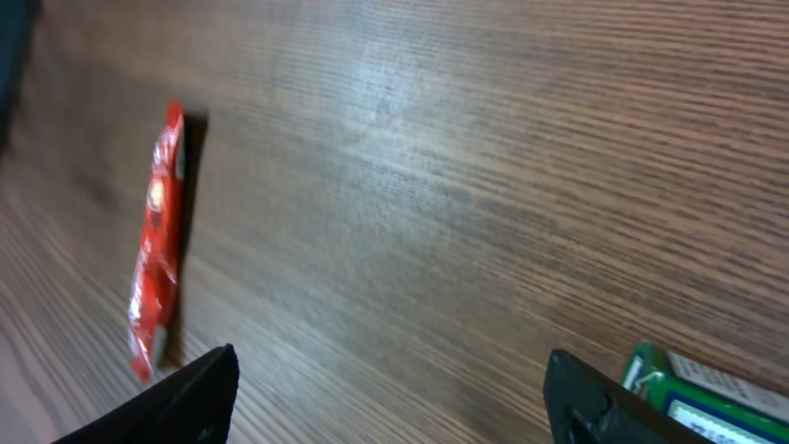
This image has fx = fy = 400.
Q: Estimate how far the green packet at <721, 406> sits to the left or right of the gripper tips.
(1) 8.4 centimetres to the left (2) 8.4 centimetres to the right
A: 2
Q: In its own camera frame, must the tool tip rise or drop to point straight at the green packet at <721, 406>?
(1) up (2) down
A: 2
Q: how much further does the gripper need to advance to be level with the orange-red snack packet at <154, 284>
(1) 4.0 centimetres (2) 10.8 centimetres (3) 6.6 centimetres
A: 2
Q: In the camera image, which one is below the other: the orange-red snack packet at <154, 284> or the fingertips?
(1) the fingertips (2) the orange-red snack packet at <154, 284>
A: 1
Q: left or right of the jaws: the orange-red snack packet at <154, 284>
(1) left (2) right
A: 1
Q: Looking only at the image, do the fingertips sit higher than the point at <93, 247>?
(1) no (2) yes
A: 1
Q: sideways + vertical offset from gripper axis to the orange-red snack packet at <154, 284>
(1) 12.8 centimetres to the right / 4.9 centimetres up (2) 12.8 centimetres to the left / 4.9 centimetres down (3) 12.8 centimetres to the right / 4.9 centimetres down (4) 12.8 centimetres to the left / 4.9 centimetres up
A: 2
